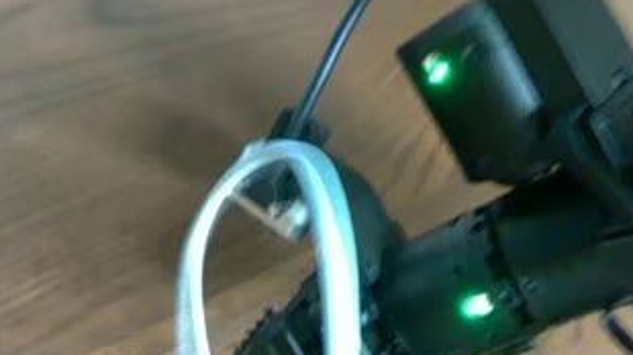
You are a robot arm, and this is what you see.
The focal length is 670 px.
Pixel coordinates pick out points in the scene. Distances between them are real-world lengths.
How far is the spot at 170,31 from the spot at 444,276? Answer in a sentence.
It comes to 0.377 metres.
depth of the spot at 497,264
Answer in a sentence.
The spot at 497,264 sits about 0.244 metres away.
From the camera, how far is the spot at 523,7? Tell me briefly.
Around 0.211 metres.
Of the two, the spot at 444,276 and the spot at 364,66, which one is farther back? Answer in a sentence.
The spot at 364,66 is farther.
What distance is the spot at 480,141 from the camera at? Answer in a sentence.
The spot at 480,141 sits about 0.232 metres away.
Is the spot at 621,302 more distant from the camera than 0.51 metres? Write 1 for yes and 0 for no.
0
What distance is there between the spot at 497,264 and the spot at 621,302? Tell me briefly.
Estimated: 0.044 metres.
For the log: distance between the spot at 480,141 and the spot at 364,66? Tell me briefly.
Close to 0.402 metres.
